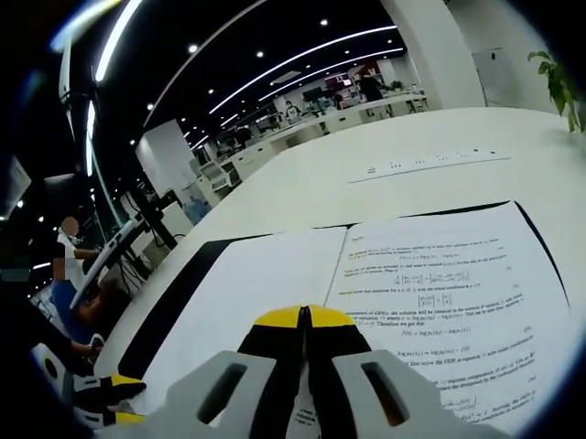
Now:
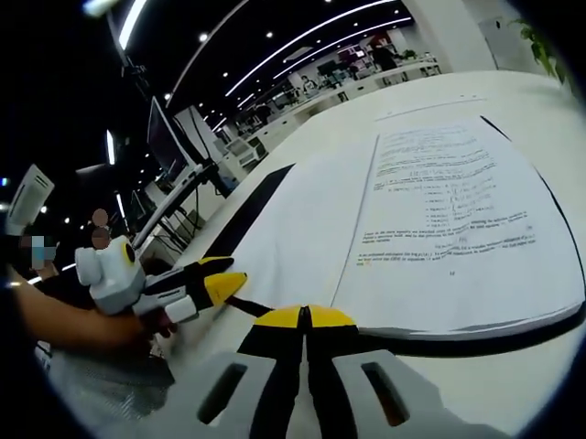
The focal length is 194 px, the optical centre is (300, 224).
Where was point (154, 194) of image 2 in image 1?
[128, 204]
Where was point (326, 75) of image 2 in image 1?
[311, 102]
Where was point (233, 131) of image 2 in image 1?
[213, 150]
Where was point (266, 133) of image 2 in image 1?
[241, 159]
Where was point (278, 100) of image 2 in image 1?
[261, 123]
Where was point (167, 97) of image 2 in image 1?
[149, 107]
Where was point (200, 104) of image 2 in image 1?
[183, 119]
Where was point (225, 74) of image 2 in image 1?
[211, 91]
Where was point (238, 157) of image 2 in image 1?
[211, 181]
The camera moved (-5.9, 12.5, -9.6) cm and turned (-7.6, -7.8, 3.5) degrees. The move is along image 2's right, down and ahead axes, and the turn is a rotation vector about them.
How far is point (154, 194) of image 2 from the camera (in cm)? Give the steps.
Same point in image 1: (128, 204)
Lens distortion: too large to triangulate
Depth by eye ≈ 474.6 cm
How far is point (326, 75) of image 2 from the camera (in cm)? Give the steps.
Same point in image 1: (311, 102)
Lens distortion: too large to triangulate
Depth by eye ≈ 437.0 cm
